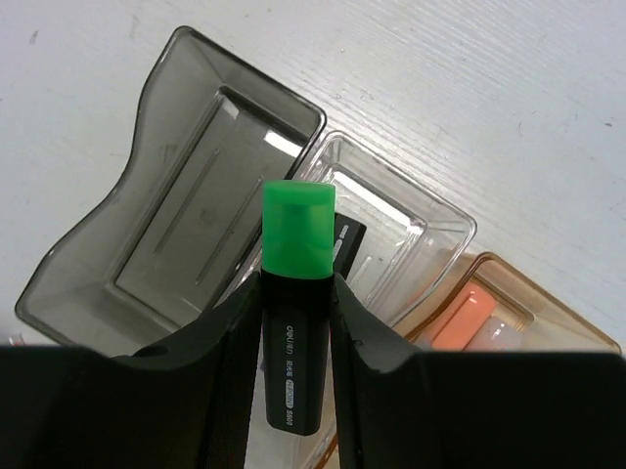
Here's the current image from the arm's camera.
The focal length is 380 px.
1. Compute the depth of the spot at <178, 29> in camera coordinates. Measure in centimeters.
16.9 cm
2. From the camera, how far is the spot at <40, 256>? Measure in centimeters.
24.6 cm
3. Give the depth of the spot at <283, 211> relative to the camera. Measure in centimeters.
12.6 cm
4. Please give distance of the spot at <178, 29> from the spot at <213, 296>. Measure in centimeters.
14.9 cm
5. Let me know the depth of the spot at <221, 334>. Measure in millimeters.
88 mm
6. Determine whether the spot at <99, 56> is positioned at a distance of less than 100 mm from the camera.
No
